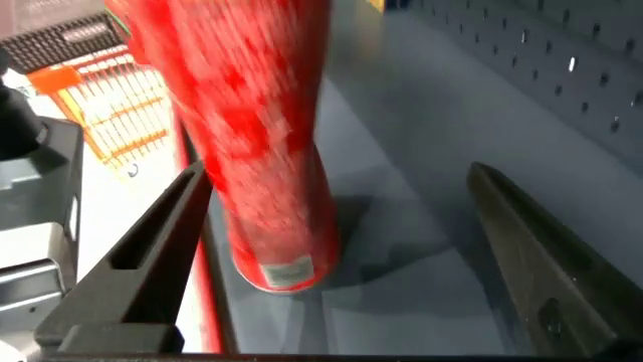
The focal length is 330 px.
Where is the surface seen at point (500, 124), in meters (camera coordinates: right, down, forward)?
(0.149, -0.045, 0.270)

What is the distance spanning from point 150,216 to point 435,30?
1.245 ft

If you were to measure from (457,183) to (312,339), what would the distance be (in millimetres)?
143

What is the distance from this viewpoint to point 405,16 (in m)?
0.401

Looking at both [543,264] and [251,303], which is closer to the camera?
[543,264]

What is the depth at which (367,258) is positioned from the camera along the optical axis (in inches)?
8.04

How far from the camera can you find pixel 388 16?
404 mm

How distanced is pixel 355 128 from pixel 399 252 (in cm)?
11.8

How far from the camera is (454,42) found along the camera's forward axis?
35.4 centimetres

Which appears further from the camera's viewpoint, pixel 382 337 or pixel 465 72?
pixel 465 72

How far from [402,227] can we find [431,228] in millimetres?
18

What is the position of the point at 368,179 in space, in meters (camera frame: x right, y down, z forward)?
(0.037, 0.000, 0.244)

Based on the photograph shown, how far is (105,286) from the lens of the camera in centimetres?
7.2

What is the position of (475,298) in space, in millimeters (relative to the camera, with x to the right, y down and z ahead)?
(88, 66, 184)

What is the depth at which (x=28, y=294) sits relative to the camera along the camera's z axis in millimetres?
343

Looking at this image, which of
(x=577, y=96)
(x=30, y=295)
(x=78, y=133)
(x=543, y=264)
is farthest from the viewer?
(x=78, y=133)

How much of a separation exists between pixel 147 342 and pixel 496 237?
0.318 feet

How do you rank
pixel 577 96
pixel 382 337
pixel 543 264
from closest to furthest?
pixel 543 264, pixel 382 337, pixel 577 96

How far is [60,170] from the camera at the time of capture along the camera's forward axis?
431 mm

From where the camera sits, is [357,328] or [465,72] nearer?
[357,328]

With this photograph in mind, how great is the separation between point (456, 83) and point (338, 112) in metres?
0.116

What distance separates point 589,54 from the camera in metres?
0.238

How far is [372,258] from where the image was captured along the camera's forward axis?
0.669 ft
